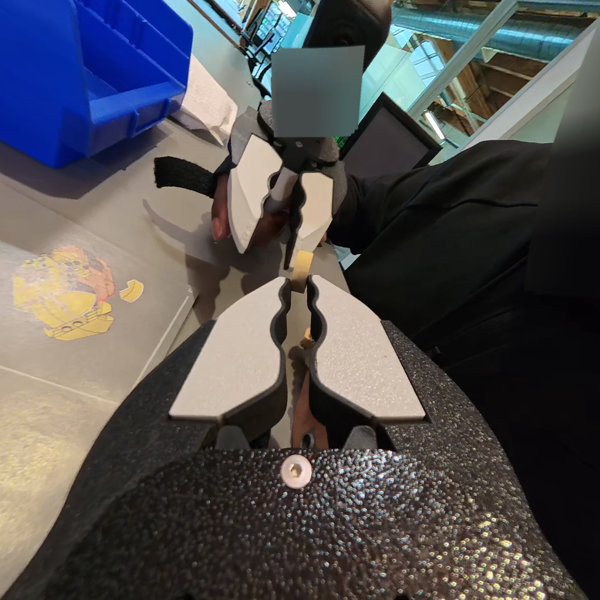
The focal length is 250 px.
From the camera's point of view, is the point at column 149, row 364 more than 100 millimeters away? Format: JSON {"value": true}
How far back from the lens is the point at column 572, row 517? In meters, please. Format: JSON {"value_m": 0.176}
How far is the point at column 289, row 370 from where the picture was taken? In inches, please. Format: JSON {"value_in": 8.3}
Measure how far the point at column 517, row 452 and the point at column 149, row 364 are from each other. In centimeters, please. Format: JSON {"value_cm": 28.4}
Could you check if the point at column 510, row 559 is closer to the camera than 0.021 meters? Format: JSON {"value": false}
